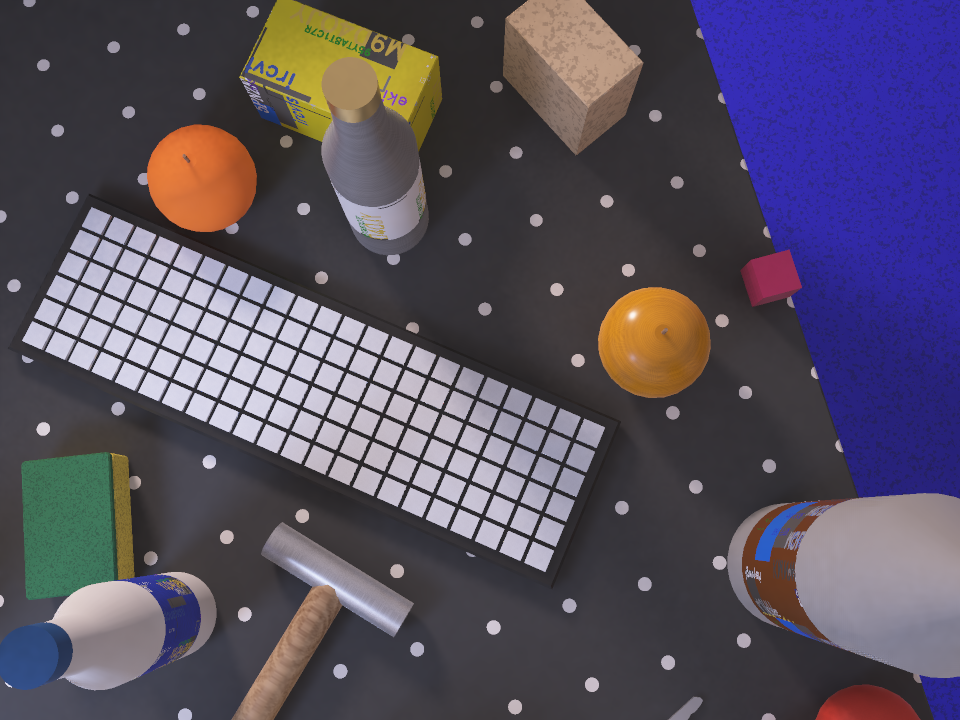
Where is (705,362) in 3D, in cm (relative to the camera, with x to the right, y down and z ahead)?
(15.7, 0.2, 68.3)

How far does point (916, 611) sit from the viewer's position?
1.458 feet

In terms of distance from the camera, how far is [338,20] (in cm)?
70.1

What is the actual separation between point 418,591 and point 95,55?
48.6 centimetres

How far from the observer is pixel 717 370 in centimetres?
73.1

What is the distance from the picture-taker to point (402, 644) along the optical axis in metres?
0.699

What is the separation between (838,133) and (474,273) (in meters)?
0.927

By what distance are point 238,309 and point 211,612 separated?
21.7cm

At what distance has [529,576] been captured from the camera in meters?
0.693

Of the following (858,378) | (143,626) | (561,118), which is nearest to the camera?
(143,626)

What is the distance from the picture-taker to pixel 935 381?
139.1cm

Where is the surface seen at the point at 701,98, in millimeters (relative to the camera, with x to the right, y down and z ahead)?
(173, -204, 767)

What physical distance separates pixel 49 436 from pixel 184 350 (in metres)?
0.119

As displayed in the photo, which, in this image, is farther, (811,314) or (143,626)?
(811,314)

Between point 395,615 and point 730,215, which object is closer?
point 395,615

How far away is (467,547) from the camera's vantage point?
0.697m

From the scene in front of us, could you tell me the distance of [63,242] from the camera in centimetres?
73.6

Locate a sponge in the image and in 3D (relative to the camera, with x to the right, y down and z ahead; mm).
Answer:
(76, 523), at (-277, 112, 675)
